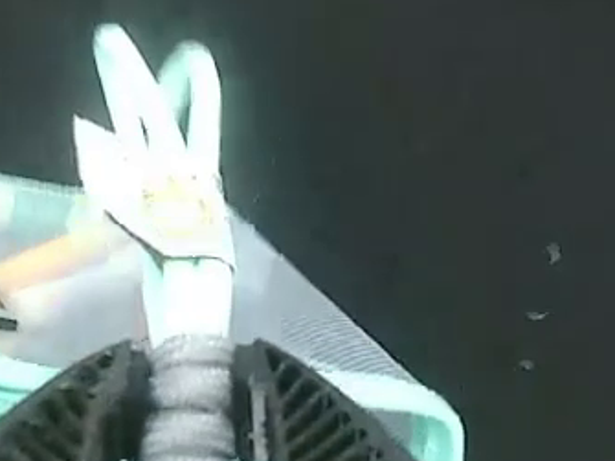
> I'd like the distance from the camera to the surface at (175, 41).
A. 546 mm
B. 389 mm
B. 389 mm
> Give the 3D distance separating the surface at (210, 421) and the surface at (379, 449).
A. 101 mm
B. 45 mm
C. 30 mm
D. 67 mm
C. 30 mm
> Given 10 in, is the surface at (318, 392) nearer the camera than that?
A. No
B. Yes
B. Yes
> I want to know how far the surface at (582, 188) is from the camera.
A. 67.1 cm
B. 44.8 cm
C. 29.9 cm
B. 44.8 cm
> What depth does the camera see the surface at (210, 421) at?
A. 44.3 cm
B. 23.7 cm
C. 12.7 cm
C. 12.7 cm
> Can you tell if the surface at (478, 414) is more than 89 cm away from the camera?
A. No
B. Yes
A. No
